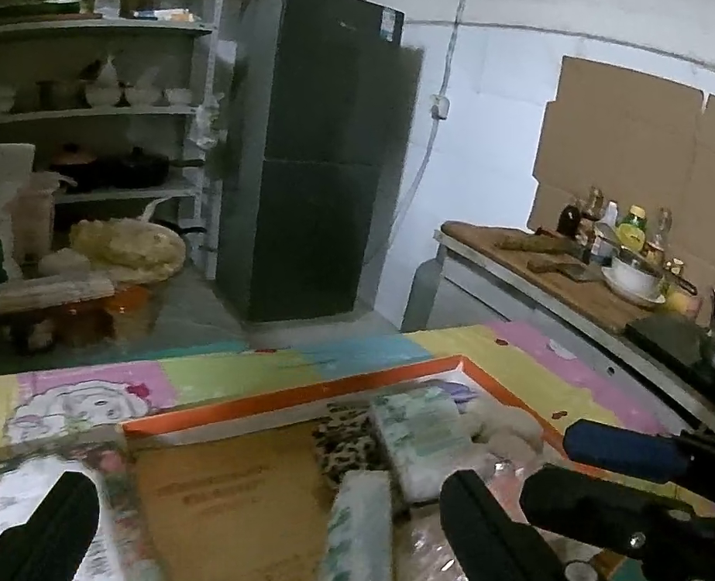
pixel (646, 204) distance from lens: 1.278 meters
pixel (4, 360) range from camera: 0.728 meters
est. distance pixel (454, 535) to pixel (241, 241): 2.006 meters
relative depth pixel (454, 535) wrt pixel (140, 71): -1.635 meters
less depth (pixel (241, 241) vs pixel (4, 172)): Pixel (4, 172)
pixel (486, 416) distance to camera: 0.323 meters
